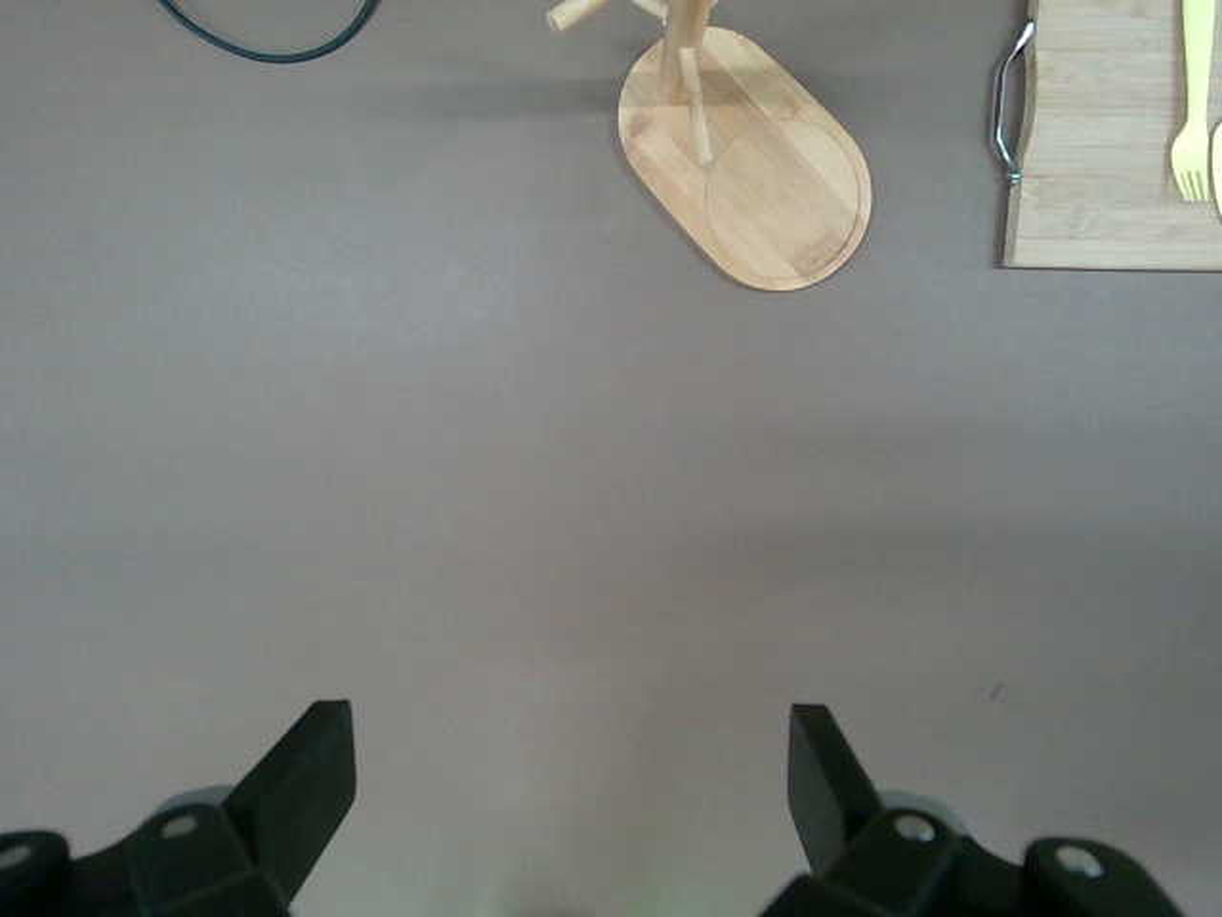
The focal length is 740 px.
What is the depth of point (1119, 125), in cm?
55.0
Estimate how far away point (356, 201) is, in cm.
58.0
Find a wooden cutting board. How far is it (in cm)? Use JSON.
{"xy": [1108, 172], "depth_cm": 55.6}
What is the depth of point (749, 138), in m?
0.562
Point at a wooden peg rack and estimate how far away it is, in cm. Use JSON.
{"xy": [747, 153], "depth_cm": 56.3}
